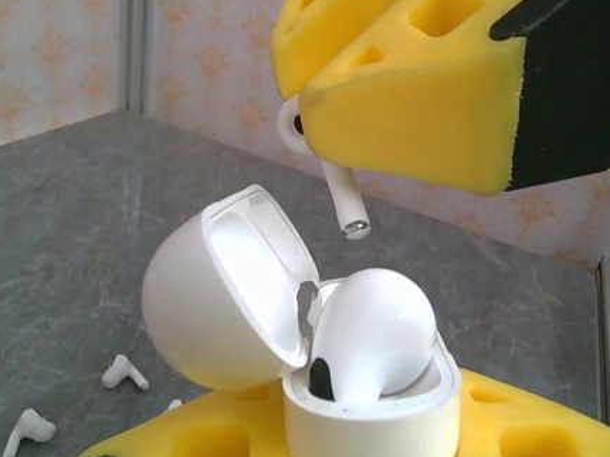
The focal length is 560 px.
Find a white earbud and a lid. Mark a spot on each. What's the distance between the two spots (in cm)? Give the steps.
White earbud: pixel (376, 331), depth ≈ 6.4 cm
Lid: pixel (224, 278), depth ≈ 5.6 cm
Offset across the image ≈ 1.7 cm
Depth offset = 6.4 - 5.6 = 0.8 cm
Straight-line distance = √(offset across the image² + depth offset²) = √(1.7² + 0.8²) = 1.9 cm
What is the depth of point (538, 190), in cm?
71.8
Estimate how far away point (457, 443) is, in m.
0.064
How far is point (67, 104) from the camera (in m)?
0.774
